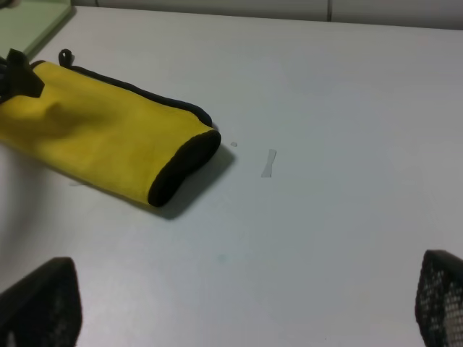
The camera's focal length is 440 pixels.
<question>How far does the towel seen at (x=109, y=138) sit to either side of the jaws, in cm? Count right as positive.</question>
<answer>-11.9</answer>
